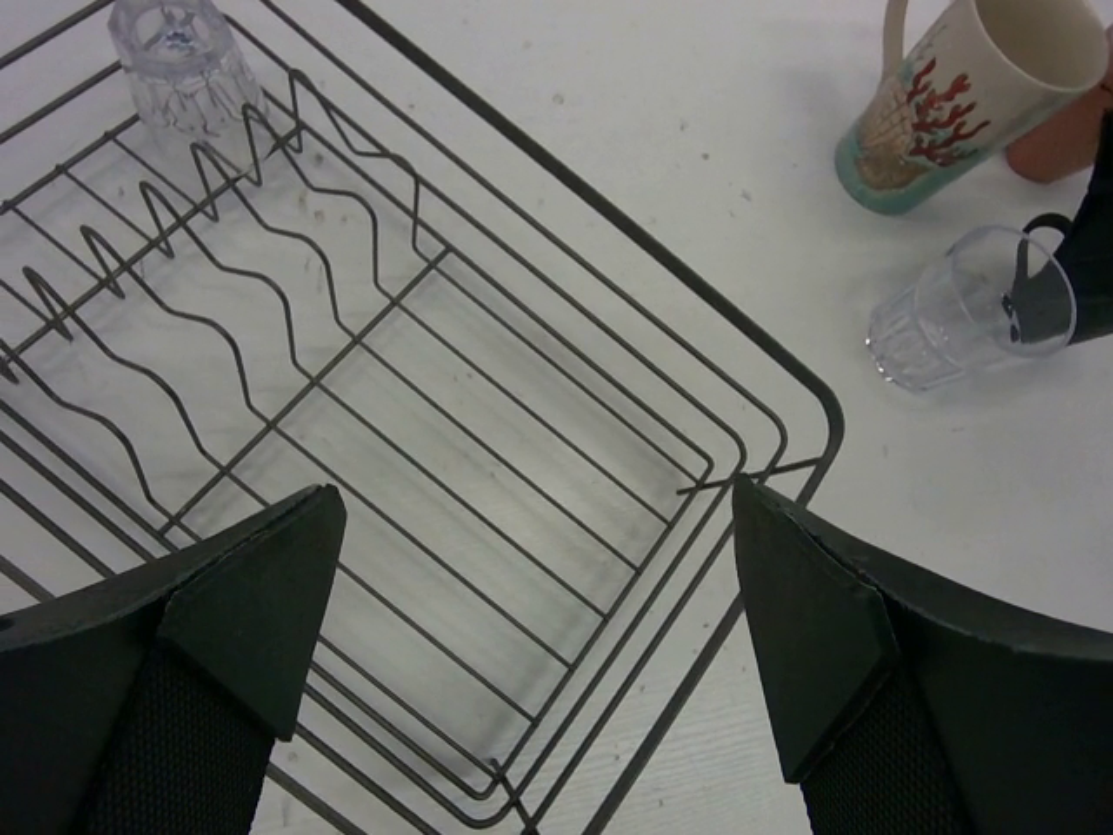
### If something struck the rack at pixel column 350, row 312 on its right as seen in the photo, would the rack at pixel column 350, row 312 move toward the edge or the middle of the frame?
the edge

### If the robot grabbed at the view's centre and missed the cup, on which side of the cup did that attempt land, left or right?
left

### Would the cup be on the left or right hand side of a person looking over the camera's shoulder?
right

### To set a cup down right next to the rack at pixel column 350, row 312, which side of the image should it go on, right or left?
left

